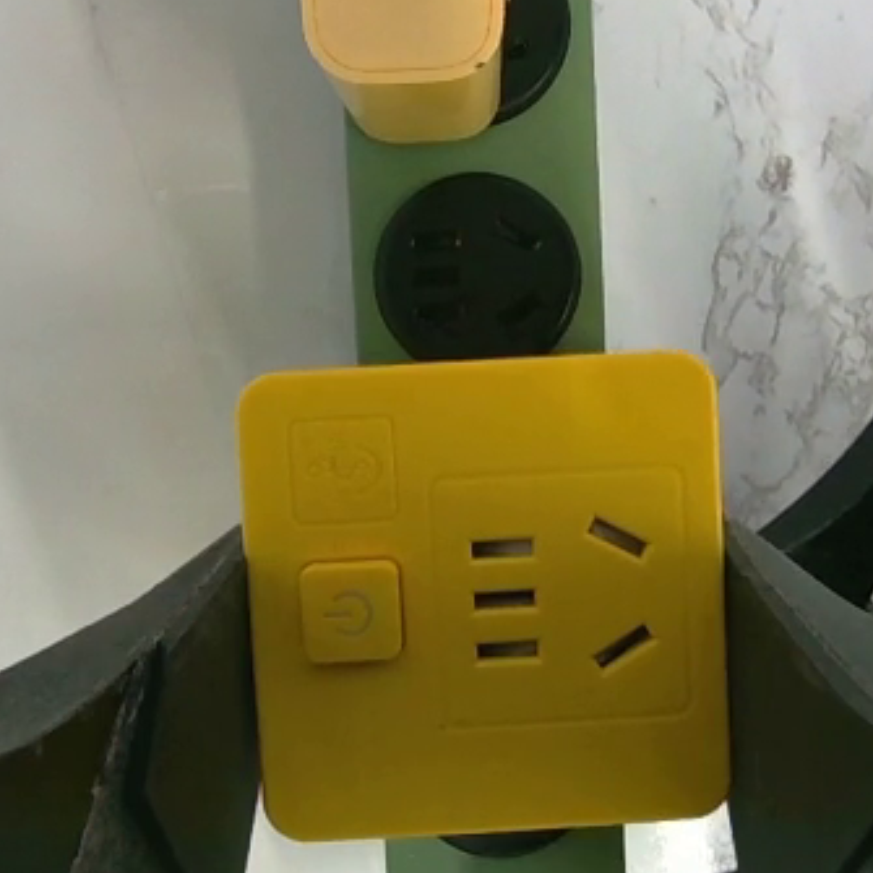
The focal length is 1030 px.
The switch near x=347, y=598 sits 12.1 cm from the camera.
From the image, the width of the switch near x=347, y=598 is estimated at 1.1 cm.
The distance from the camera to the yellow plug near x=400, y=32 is 13.4 cm.
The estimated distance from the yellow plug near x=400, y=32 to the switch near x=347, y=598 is 7.3 cm.
